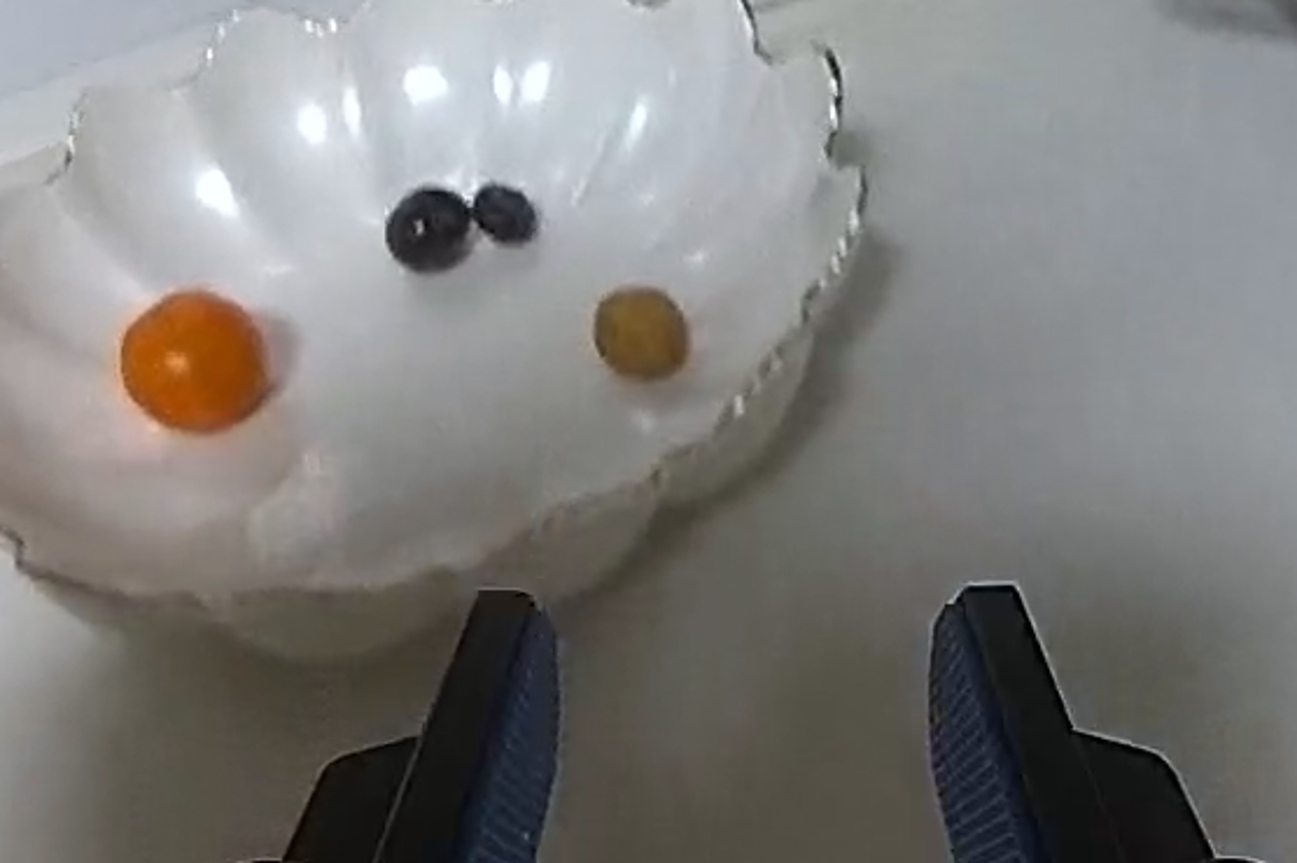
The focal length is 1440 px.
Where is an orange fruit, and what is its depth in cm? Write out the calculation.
Position in the image: (197, 360)
Opposite edges: (181, 293), (204, 431)
Size in pixels = sqrt((204 - 181)^2 + (431 - 293)^2) = 140 px
True size ≈ 4.1 cm
Distance = focal length * true size / size in pixels = 1440 * 4.1 / 140 = 42.2 cm
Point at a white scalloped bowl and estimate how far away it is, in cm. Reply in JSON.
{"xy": [442, 432], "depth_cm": 39.8}
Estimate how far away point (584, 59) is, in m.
0.47
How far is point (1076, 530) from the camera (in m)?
0.35
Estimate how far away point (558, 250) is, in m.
0.45
